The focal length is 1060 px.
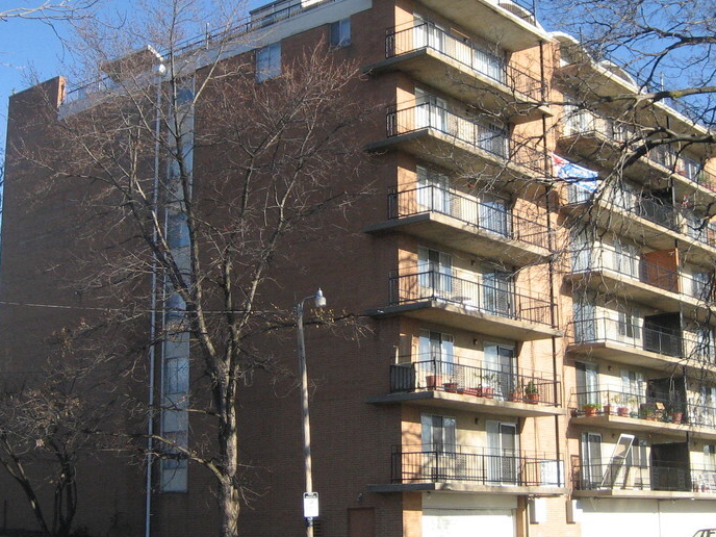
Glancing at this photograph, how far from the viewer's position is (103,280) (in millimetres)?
32764

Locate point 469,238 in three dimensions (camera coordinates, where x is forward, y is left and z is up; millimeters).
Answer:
(33073, -3512, 932)

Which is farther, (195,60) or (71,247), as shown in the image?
(71,247)

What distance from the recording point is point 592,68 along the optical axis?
15.2 m

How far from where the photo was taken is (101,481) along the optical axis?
127ft

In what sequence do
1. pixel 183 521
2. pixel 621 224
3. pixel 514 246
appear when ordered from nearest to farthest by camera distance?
pixel 621 224 < pixel 514 246 < pixel 183 521

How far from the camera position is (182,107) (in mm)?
32025

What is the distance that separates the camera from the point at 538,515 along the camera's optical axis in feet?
114

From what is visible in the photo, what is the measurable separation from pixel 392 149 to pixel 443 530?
11.6 meters

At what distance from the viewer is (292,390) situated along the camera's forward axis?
3291 centimetres

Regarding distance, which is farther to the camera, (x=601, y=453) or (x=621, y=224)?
(x=601, y=453)

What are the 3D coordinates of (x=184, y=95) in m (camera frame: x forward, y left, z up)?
(36.22, 5.87, 5.89)

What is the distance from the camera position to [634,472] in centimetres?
4085

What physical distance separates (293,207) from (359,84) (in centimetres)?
444

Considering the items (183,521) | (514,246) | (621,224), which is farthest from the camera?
(183,521)

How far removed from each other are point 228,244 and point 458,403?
824cm

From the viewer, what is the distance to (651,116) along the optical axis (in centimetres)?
1563

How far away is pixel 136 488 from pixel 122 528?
1508 millimetres

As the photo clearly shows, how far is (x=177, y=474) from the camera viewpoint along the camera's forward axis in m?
36.1

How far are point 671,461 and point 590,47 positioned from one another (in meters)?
33.2

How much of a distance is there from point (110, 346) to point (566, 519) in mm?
16513

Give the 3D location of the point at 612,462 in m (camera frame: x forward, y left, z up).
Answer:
(39.65, -9.61, -7.33)

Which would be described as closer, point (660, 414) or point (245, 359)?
point (245, 359)
